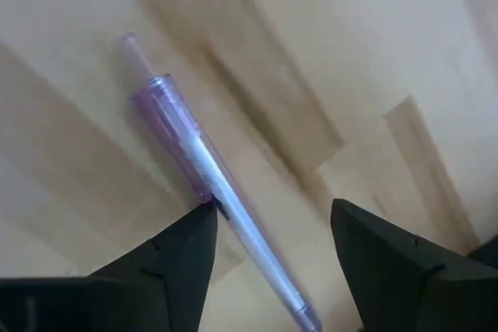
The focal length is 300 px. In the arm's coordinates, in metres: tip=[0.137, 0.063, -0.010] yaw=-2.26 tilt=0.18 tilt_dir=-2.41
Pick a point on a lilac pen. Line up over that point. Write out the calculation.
Lilac pen: at (213, 188)
Going straight down, the gripper lands at: (274, 199)
Gap right in the picture ≈ -0.024 m
Gap up in the picture ≈ 0.009 m
Picture right, in the arm's axes = (cos(yaw), sin(yaw)) = (cos(-2.26), sin(-2.26)) = (-0.636, -0.772)
Picture up, in the arm's axes = (-sin(yaw), cos(yaw)) = (0.772, -0.636)
Move = gap right · picture right + gap up · picture up = -0.024 · (-0.636, -0.772) + 0.009 · (0.772, -0.636) = (0.022, 0.013) m
New position = tip + move = (0.137, 0.063) + (0.022, 0.013) = (0.159, 0.076) m
Distance to move = √(0.022² + 0.013²) = 0.026 m
Lined up to begin with (within 0.02 m)? 0.026 ≥ 0.02, so no
